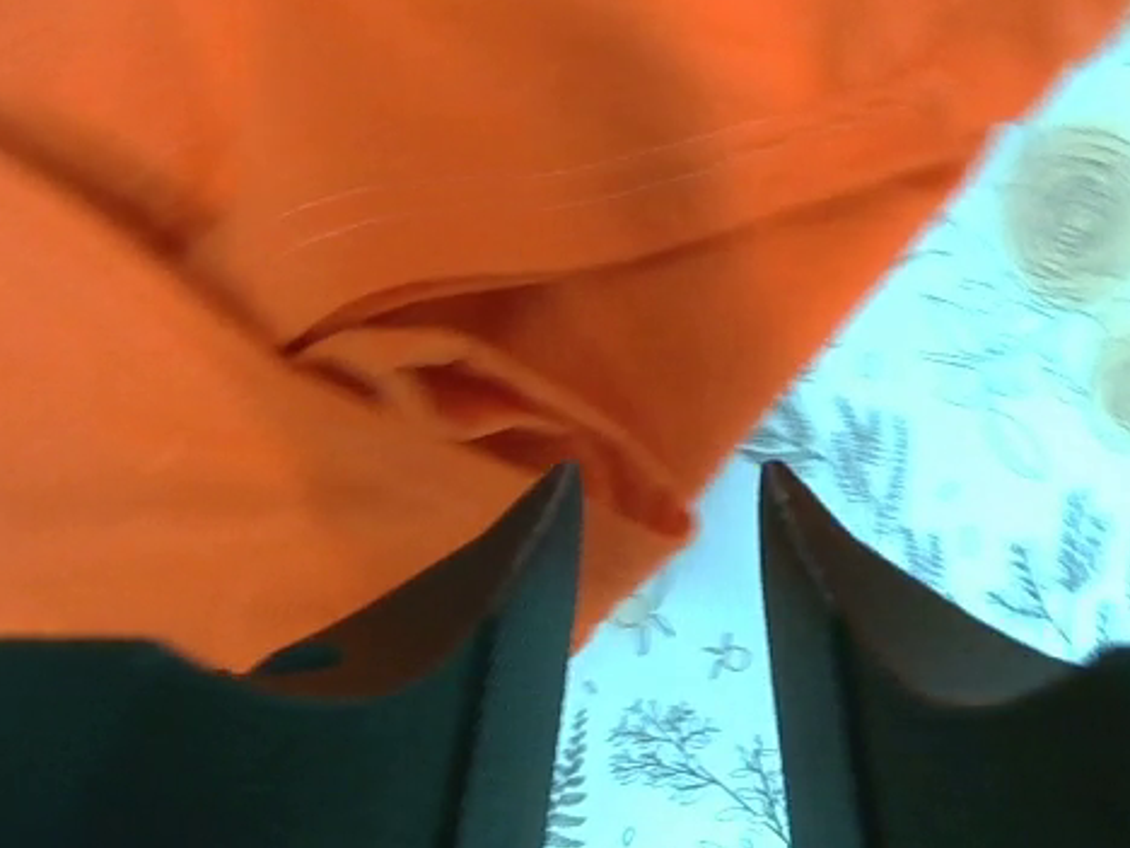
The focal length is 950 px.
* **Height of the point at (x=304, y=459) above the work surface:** 0.02m
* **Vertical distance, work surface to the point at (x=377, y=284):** 0.03m
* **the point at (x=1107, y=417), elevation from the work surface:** 0.00m
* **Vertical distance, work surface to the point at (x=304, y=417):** 0.02m
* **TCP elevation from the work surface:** 0.05m
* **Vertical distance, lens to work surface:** 0.19m
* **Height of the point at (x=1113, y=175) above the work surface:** 0.00m
